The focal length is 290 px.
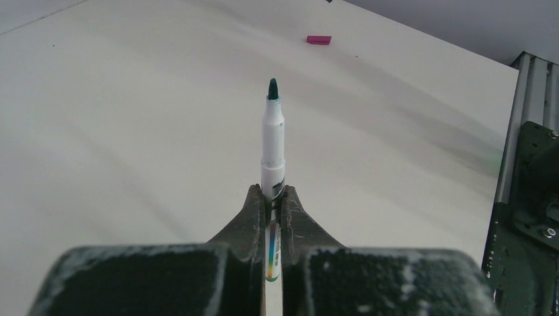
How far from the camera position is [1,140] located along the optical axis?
321 mm

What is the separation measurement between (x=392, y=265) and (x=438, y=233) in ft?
1.070

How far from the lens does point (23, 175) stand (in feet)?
0.982

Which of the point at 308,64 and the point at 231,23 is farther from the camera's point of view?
the point at 231,23

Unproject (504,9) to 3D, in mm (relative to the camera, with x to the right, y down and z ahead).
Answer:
(404, -266, 514)

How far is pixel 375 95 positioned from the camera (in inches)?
16.89

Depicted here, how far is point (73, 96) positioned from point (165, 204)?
8.23 inches

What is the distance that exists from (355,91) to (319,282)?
1.407 ft

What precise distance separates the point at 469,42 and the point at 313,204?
0.513 m

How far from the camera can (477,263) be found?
295 millimetres

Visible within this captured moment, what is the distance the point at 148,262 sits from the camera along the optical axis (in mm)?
34

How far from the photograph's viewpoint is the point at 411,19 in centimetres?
59.8

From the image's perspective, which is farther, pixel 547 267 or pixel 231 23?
pixel 231 23

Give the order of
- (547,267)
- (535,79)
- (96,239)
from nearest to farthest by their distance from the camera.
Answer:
1. (96,239)
2. (547,267)
3. (535,79)

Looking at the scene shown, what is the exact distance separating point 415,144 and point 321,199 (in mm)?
160

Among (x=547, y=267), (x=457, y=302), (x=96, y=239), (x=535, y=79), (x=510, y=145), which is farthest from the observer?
(x=535, y=79)

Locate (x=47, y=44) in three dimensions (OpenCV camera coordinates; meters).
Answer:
(-0.345, -0.170, 0.424)

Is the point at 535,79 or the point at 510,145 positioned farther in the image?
the point at 535,79

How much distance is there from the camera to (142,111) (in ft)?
1.201

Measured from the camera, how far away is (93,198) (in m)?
0.292

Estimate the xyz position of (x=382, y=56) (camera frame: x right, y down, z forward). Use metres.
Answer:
(0.175, -0.172, 0.490)

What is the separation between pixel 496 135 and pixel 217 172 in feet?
1.276

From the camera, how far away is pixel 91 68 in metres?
0.403
